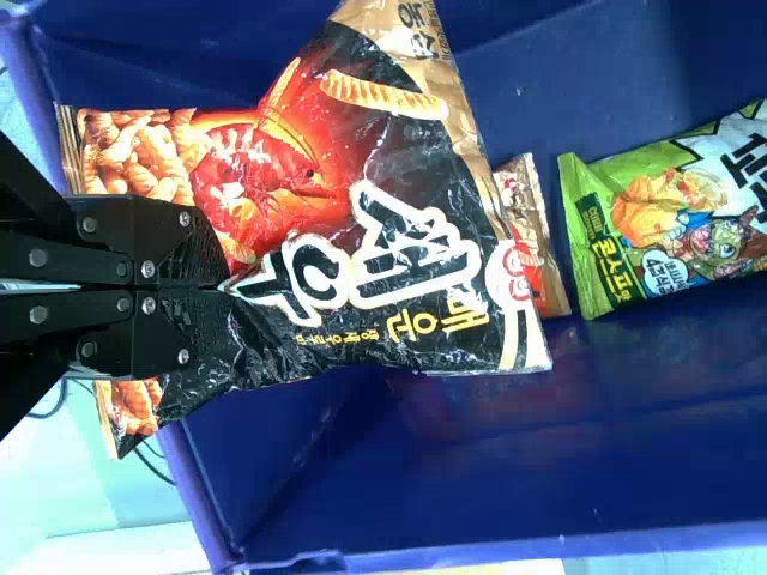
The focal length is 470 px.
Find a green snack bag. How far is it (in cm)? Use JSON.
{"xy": [666, 216], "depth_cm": 22.9}
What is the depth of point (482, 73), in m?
0.259
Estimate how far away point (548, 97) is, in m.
0.252
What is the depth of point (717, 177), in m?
0.221
